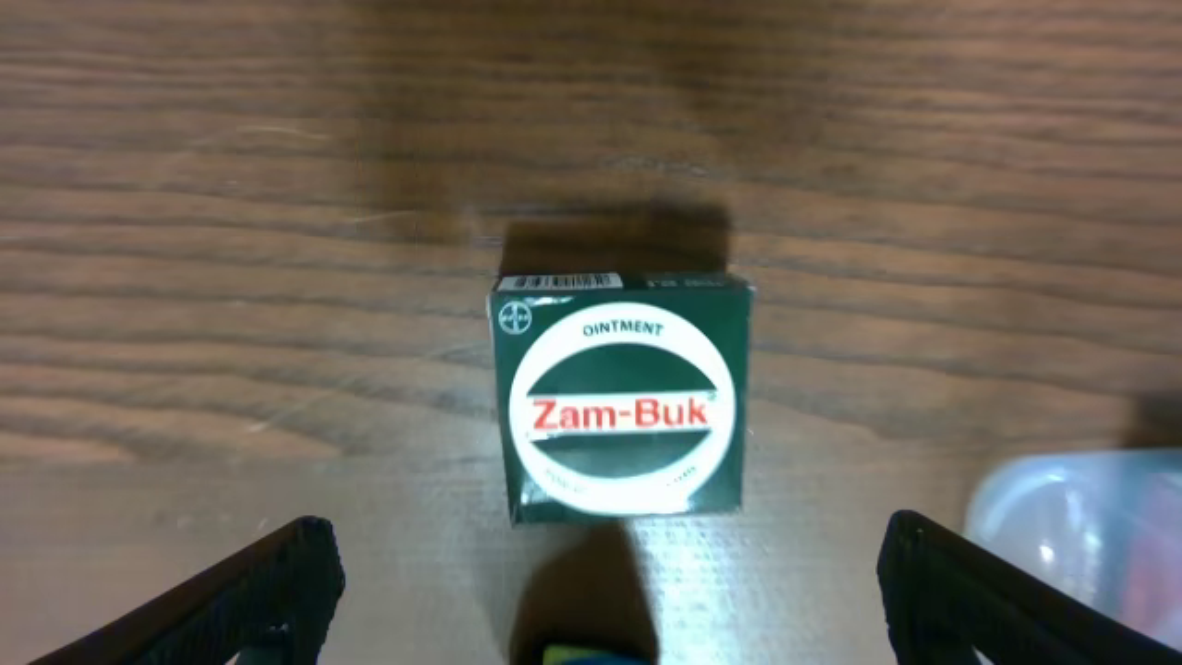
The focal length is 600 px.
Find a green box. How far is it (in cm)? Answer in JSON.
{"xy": [621, 348], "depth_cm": 14.5}
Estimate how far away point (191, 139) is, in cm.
15.8
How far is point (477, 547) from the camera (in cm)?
19.0
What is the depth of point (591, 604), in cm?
19.6
